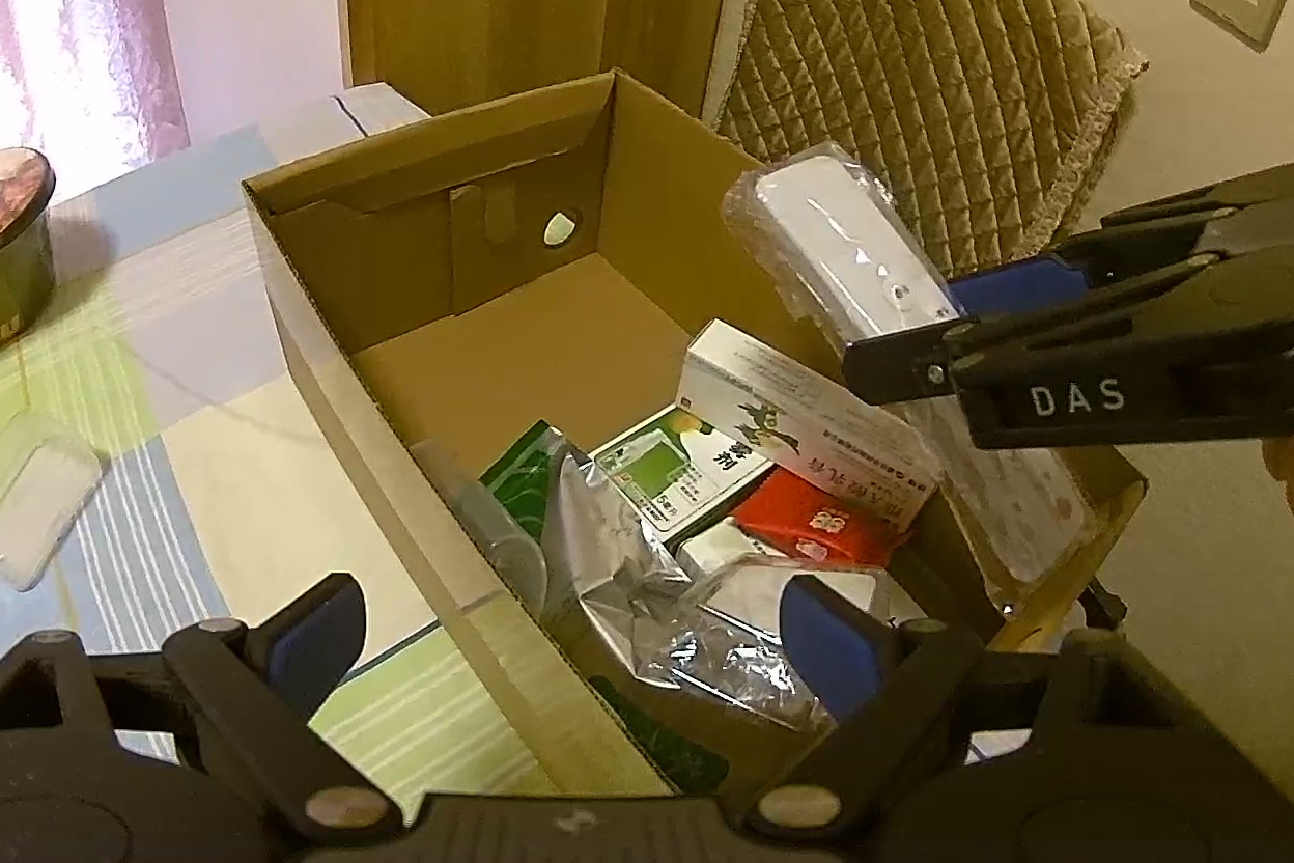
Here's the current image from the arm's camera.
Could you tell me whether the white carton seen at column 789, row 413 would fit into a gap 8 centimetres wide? Yep
